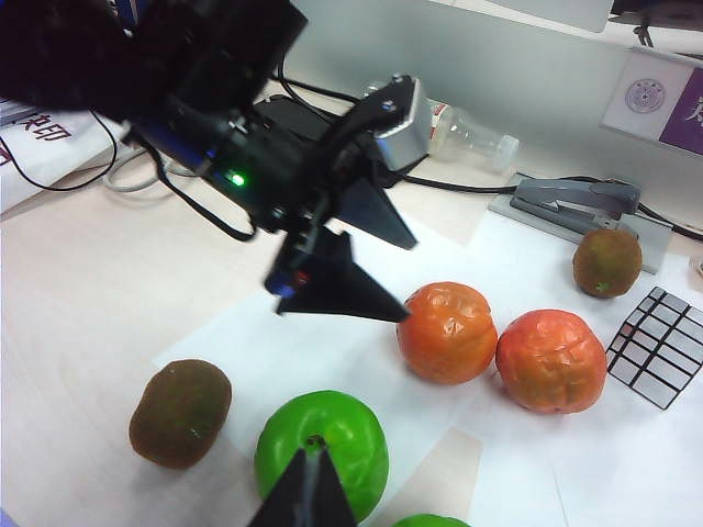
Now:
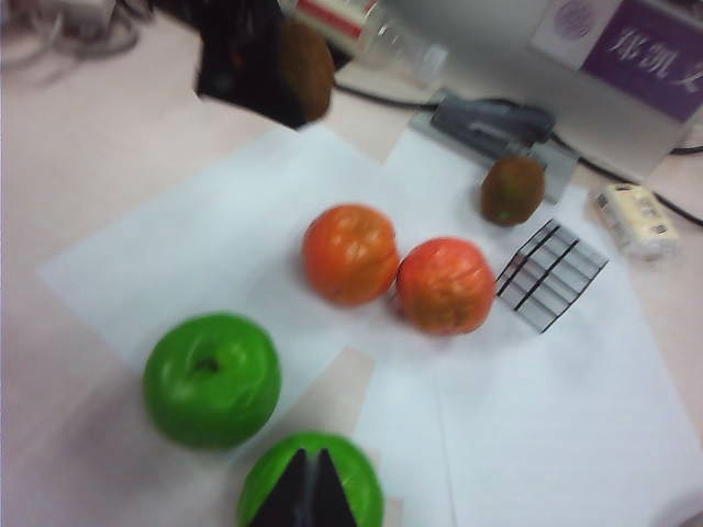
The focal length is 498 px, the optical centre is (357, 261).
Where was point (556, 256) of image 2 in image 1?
[667, 325]
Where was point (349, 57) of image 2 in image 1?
[425, 154]
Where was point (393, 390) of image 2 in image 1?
[506, 475]
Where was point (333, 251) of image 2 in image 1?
[429, 328]
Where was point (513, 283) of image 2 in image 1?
[623, 357]
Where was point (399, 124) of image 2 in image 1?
[478, 209]
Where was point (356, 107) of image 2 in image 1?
[435, 196]
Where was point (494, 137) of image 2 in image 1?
[579, 213]
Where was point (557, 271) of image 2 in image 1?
[671, 341]
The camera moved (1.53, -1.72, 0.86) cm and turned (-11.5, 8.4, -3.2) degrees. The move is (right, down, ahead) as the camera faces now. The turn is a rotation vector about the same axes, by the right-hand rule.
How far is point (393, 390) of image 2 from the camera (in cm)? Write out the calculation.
Same point in image 1: (506, 475)
Lens distortion: small
Without the rotation = (506, 475) rotated by (11.5, -8.4, 3.2) degrees = (414, 365)
Disparity in y = 365 - 390 = -25 px
Pixels from centre = 365 - 261 = 104 px
Depth = (focal length · move down - pixels from centre · move ahead) / disparity = (498 · (-1.72) - 104 · 0.86) / (-25) = (-856.56 - 89.44) / (-25) = -946 / (-25) = 37.8 cm
